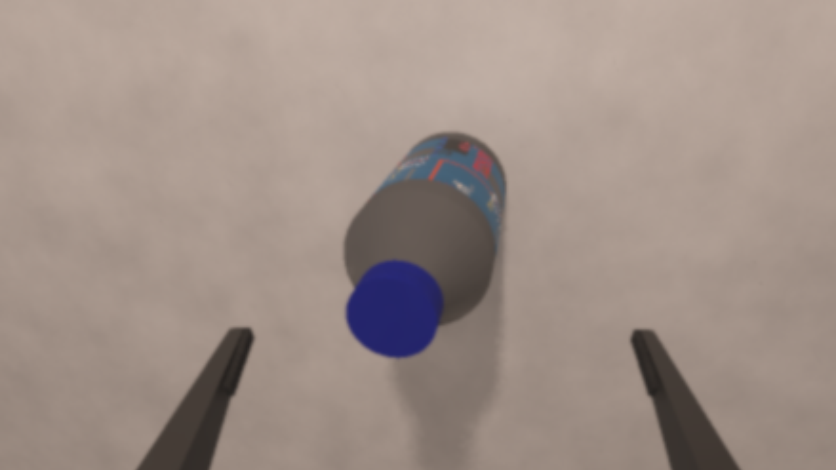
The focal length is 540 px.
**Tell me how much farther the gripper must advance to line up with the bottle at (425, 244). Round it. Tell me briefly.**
4 cm.

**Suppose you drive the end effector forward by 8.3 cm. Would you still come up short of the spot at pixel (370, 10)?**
yep

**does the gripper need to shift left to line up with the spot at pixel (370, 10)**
yep

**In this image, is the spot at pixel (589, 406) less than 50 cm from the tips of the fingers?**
yep

